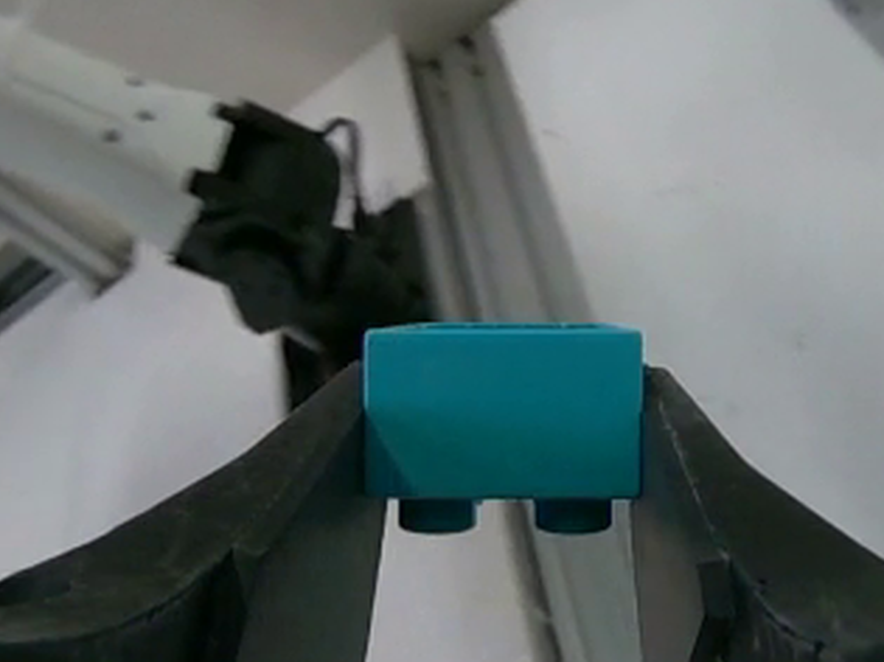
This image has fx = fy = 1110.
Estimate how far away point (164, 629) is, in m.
0.07
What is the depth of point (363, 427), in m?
0.12
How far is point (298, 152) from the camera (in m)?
0.54
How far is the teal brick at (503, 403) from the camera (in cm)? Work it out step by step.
Actual span: about 2.0 cm
Edges: (503, 323), (503, 500)
Apparent span = 500 - 323 = 177 px
Depth = focal length * actual span / apparent span = 1110 * 2.0 / 177 = 12.5 cm
